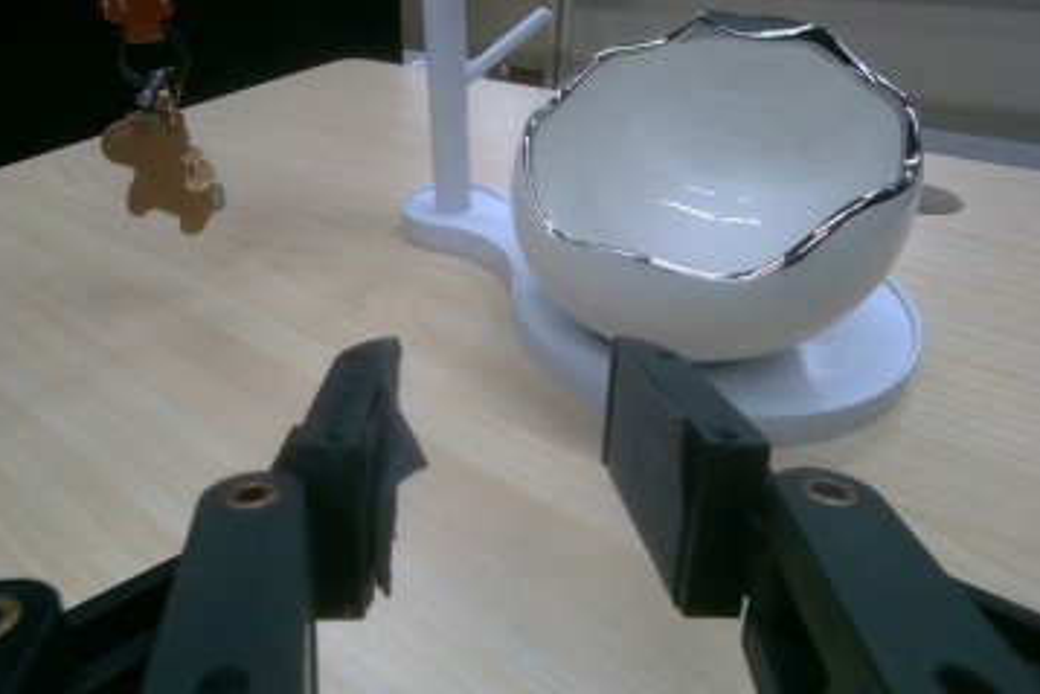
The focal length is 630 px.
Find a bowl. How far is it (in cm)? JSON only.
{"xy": [718, 175], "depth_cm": 26.8}
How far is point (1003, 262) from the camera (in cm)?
31.6
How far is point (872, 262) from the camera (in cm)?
19.0
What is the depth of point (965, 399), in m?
0.241
